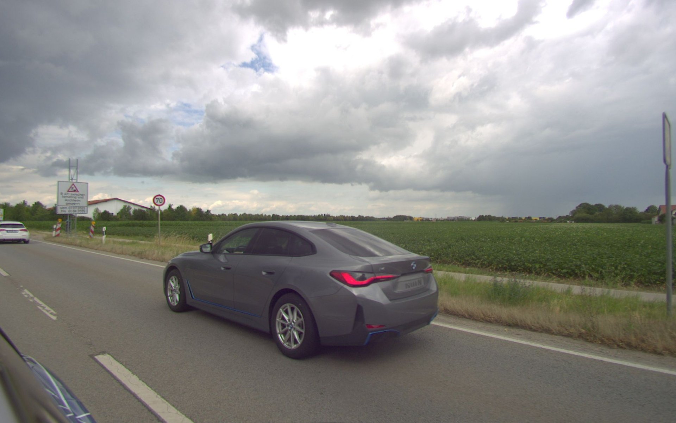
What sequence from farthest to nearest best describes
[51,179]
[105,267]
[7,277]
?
[51,179]
[105,267]
[7,277]

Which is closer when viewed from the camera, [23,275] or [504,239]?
[23,275]

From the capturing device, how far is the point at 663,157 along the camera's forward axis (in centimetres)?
472

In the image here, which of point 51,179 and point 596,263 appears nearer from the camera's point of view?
point 596,263

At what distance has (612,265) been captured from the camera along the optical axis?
406 inches

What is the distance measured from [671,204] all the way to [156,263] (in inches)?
541

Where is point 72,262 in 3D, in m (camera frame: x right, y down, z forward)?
(-9.63, 1.86, 13.01)

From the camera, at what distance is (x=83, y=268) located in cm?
1098

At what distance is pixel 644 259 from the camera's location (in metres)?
10.4

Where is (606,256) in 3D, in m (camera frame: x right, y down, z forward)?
(9.41, 1.53, 12.09)

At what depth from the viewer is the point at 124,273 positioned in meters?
10.1

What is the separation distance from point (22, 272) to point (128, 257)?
4715 millimetres

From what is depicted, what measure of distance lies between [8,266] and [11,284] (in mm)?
4468

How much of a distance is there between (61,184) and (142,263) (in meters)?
20.7

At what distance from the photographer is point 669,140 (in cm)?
535

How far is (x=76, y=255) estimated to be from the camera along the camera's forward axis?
15838mm

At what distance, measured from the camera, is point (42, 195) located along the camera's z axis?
26.8 metres

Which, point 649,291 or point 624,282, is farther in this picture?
point 624,282

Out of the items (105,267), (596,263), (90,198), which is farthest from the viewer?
(90,198)

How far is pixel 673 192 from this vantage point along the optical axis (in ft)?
16.6

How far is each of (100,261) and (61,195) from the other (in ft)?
60.6

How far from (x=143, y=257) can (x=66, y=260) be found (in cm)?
273

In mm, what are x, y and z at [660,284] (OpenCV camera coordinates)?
(9037, 1976, 9683)
